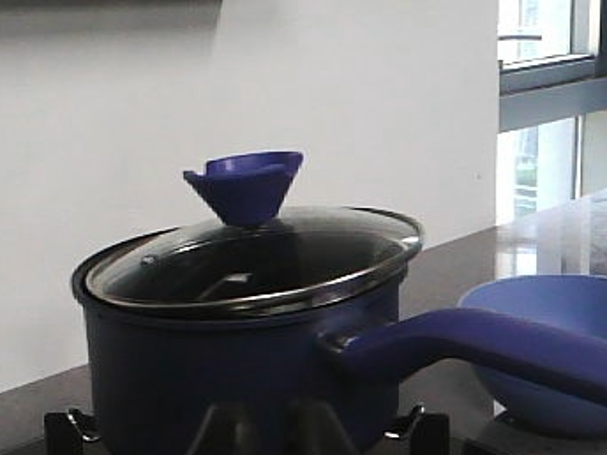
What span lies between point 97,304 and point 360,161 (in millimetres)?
499

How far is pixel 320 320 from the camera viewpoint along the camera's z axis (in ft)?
1.20

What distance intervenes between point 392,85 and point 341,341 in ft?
1.77

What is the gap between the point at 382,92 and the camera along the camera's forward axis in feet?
2.82

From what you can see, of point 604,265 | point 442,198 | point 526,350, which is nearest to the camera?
point 526,350

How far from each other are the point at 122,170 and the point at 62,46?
10.5 centimetres

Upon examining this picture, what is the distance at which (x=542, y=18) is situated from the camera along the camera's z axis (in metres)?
1.75

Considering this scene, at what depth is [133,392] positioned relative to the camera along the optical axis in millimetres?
385

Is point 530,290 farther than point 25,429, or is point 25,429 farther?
point 530,290

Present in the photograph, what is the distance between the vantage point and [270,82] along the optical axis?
2.501 feet

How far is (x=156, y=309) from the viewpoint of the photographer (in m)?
0.36

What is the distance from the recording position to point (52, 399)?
62.6cm

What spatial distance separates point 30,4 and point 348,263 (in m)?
0.35

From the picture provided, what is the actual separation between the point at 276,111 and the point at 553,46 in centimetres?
116.4

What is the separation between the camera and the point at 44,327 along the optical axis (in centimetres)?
65.4

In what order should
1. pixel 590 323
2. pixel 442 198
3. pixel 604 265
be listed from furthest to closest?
1. pixel 442 198
2. pixel 604 265
3. pixel 590 323

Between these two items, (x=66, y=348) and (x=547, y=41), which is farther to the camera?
(x=547, y=41)

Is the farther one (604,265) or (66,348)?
(604,265)

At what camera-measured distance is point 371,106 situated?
2.798ft

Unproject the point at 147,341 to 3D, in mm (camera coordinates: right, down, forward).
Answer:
(-67, 49, 371)

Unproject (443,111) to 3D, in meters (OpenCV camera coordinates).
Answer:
(0.148, -0.123, 0.927)

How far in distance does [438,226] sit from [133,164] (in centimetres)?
39.3

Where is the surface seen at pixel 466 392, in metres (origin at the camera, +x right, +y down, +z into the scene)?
(0.113, 0.115, 0.613)
